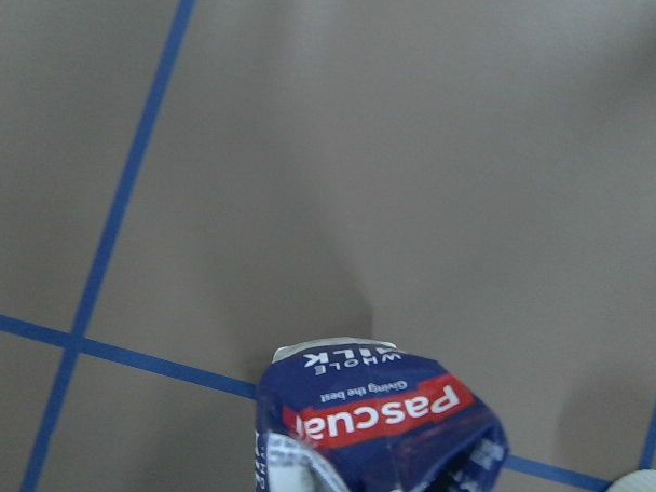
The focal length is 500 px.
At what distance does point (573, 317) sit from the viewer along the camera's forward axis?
0.346 metres

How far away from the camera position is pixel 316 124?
13.43 inches

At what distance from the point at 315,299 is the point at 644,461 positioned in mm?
257

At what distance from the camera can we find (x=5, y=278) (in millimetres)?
332

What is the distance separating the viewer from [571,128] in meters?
0.348

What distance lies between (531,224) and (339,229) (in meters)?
0.133

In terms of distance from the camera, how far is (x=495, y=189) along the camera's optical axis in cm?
34.5

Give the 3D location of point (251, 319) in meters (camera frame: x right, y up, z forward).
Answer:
(-0.051, -0.050, 0.338)

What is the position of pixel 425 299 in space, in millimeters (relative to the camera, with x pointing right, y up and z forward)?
(67, -37, 342)

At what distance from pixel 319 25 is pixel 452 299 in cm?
20.7

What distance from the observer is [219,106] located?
339mm

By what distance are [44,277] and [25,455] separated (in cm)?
11.8

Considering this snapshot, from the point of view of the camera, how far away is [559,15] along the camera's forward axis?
34.8cm

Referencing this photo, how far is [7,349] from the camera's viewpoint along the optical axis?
0.331 metres

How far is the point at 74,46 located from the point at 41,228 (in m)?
0.123

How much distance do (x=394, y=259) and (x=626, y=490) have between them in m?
0.226

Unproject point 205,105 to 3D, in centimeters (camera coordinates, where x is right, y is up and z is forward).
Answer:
(-8.2, 9.5, 33.9)

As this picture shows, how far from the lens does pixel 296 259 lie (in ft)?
1.114
